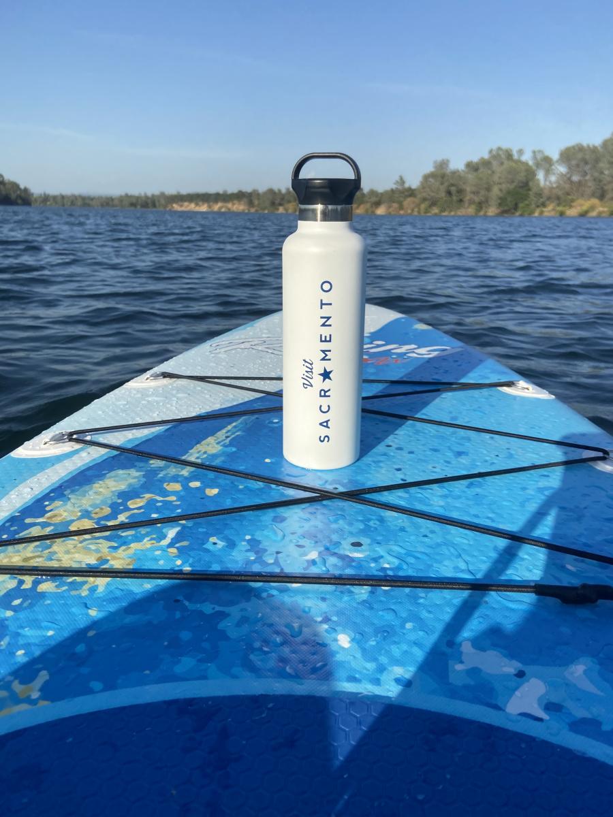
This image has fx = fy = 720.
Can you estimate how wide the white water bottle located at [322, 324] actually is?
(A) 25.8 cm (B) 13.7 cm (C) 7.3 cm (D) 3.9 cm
C

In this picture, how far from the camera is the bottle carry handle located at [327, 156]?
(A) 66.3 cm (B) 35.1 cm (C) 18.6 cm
A

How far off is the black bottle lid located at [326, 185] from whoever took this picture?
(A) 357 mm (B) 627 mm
B

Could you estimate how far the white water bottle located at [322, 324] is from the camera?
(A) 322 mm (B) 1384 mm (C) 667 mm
C

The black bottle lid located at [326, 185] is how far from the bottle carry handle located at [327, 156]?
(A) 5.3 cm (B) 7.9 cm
A

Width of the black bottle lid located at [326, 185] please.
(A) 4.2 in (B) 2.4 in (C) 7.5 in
B

